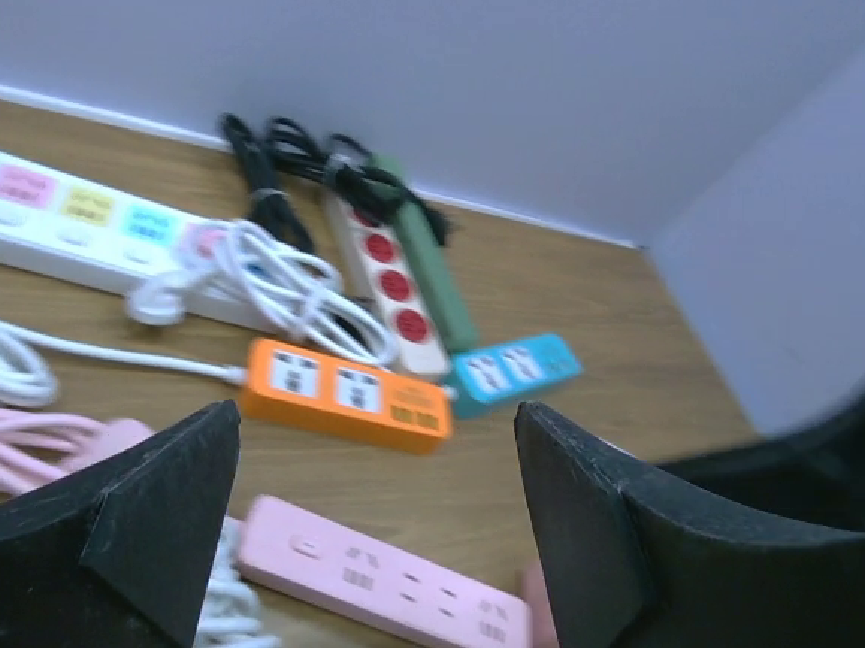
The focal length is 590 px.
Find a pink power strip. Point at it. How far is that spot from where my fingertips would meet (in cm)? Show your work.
Where the fingertips would meet: at (377, 412), depth ≈ 14.9 cm
Pink power strip: at (295, 553), depth ≈ 33.8 cm
Forward = object depth - fingertip depth = 33.8 - 14.9 = 18.9 cm
Right of the fingertips ≈ -5.5 cm
Down from the fingertips ≈ 10.2 cm
Distance = sqrt(forward^2 + right^2 + down^2) = sqrt(18.9^2 + (-5.5)^2 + 10.2^2) = 22.2 cm
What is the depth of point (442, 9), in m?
0.54
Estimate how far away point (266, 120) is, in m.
0.58
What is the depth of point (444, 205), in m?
0.71
